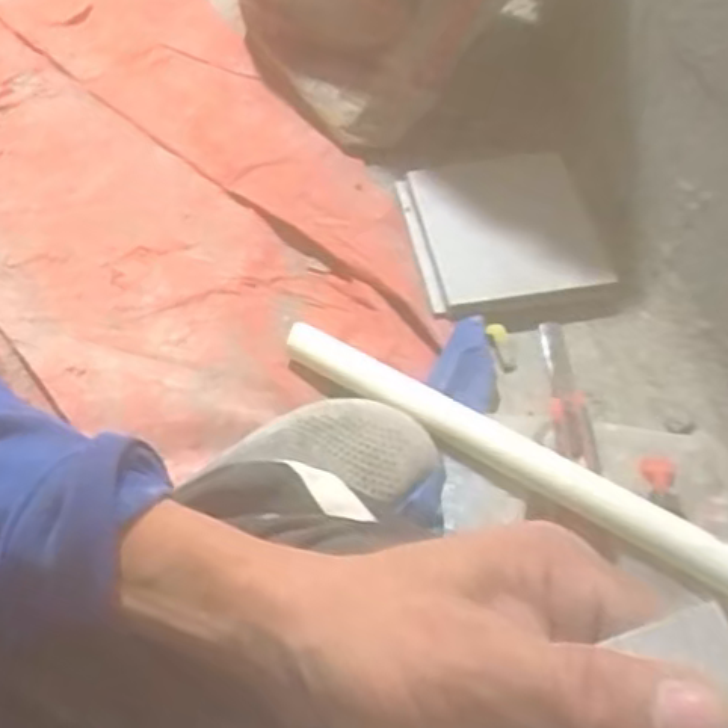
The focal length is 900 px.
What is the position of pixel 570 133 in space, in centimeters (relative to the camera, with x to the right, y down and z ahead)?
(18.7, -21.6, 85.9)

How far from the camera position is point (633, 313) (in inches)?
32.96

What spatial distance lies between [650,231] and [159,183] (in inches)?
17.82

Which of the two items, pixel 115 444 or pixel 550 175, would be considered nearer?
pixel 115 444

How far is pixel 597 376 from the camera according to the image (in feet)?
2.662

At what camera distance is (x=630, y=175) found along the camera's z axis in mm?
833

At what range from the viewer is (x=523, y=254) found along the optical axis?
81.9cm

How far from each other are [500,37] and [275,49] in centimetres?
21.9

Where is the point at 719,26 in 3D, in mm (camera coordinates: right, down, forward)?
(249, -242, 669)

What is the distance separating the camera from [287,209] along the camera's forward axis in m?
0.834

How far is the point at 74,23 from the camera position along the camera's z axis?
93.5 centimetres

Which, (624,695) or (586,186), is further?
(586,186)

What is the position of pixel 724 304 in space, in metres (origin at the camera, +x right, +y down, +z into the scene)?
(0.269, -0.050, 0.744)

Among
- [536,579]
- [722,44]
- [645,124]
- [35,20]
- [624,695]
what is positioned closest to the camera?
[624,695]

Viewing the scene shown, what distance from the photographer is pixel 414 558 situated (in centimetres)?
25.7

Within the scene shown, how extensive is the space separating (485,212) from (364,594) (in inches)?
24.91

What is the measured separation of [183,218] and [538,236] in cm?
32.6

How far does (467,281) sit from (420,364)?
8.8cm

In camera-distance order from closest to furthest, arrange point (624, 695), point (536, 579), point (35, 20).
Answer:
point (624, 695), point (536, 579), point (35, 20)

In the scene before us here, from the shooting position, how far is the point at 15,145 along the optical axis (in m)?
0.867

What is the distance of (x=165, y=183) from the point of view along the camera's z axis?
0.866 m

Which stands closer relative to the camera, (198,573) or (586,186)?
(198,573)

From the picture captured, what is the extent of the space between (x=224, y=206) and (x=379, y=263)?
165mm
